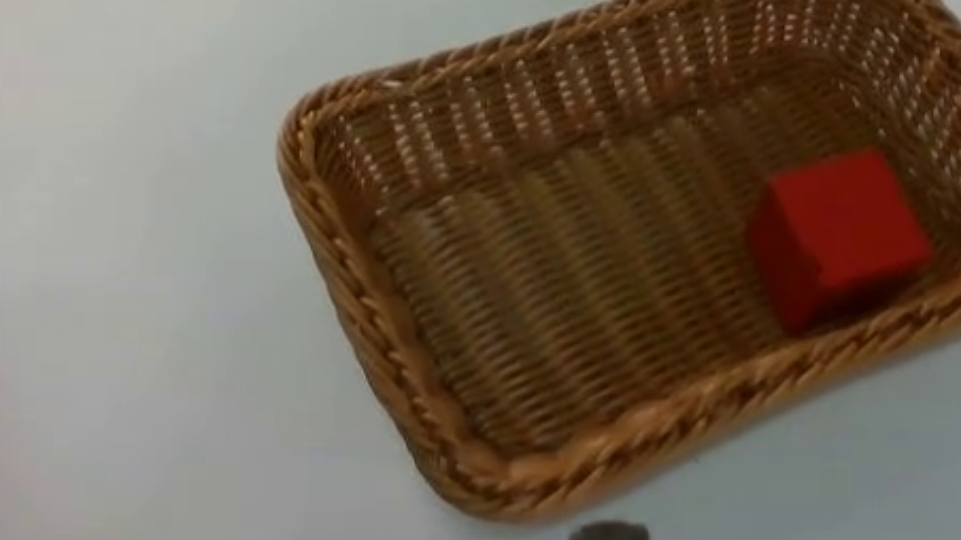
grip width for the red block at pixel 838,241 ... 0.063 metres
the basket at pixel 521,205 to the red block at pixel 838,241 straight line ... 0.136 metres
